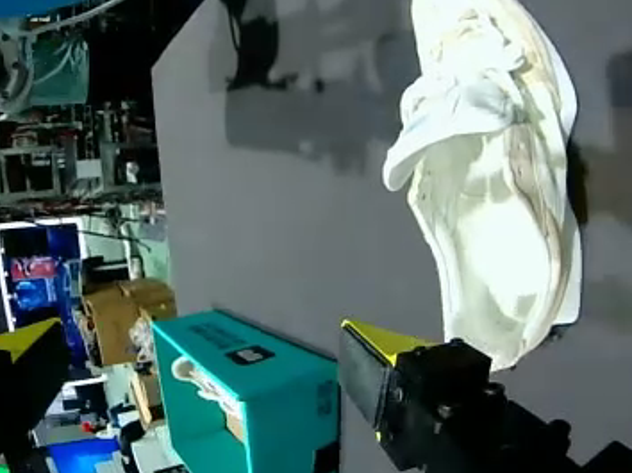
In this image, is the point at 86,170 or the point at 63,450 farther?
the point at 63,450

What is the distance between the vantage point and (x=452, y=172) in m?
0.238

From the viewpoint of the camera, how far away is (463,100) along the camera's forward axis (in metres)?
0.150

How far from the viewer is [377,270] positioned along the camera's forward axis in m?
0.403

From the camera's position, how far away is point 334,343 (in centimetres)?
47.1

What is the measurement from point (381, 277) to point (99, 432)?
6.899m

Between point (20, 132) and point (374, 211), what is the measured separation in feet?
7.310

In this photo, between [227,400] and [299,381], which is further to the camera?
[227,400]

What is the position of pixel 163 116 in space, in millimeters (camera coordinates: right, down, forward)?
(-371, -296, 844)

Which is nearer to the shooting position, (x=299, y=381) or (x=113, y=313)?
(x=299, y=381)

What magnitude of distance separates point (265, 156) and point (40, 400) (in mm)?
488

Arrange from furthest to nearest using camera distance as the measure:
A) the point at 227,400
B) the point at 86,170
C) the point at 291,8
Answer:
the point at 86,170, the point at 227,400, the point at 291,8

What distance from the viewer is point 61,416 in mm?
4875

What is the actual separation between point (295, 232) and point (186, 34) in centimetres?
50.5

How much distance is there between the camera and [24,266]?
172.06 inches

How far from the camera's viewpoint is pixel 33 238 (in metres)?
4.419

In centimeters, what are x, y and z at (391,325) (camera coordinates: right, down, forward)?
(8.4, 9.6, 39.6)

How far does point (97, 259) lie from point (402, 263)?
4.644 m

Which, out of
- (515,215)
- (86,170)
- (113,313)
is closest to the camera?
(515,215)

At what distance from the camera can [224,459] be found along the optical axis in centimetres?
64.2

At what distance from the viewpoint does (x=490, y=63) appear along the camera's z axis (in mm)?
190

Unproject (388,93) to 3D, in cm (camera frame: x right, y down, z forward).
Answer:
(7.7, -13.6, 35.2)

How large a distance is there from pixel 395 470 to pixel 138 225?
12.861 ft
